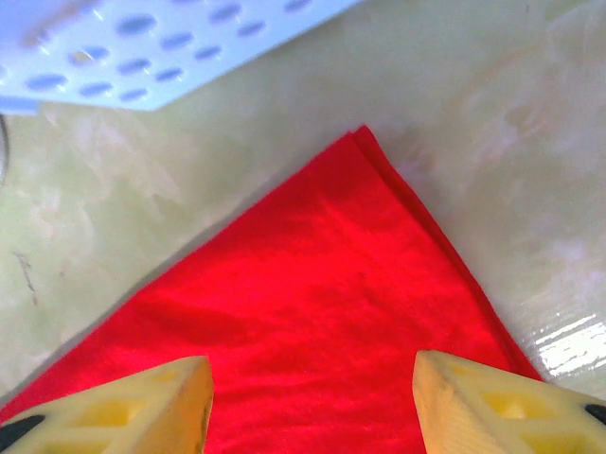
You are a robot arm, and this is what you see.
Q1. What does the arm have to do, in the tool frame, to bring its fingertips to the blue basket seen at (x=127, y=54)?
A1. left: 1.8 inches, then up: 2.9 inches, then forward: 1.1 inches

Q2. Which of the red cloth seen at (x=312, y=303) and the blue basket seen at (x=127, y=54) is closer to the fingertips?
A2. the red cloth

